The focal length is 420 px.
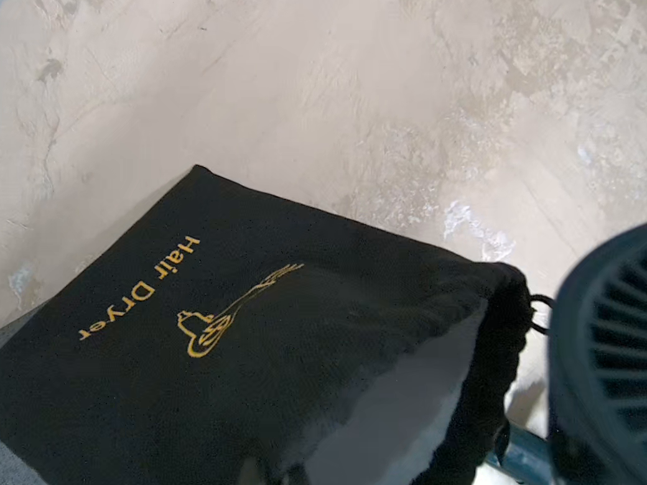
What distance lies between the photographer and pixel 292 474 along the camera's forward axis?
85 millimetres

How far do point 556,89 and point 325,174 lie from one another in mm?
221

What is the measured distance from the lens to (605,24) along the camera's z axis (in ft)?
1.354

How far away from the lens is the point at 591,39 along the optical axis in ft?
1.337

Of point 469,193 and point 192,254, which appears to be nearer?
point 192,254

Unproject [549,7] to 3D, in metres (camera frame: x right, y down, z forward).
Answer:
(0.204, -0.202, 0.408)

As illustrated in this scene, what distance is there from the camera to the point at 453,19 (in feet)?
1.285

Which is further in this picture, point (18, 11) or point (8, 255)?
point (18, 11)

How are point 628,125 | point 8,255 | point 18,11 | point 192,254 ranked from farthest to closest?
1. point 628,125
2. point 18,11
3. point 8,255
4. point 192,254

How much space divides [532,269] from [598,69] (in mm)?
188

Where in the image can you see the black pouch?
[220, 334]

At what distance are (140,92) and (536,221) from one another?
1.124 feet

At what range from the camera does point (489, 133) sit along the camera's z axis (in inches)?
14.75

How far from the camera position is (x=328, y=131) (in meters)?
0.353

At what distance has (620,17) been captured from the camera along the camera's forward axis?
416 millimetres

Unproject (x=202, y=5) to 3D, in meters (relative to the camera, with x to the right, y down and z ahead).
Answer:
(-0.108, -0.195, 0.358)

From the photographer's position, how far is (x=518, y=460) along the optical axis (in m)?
0.281
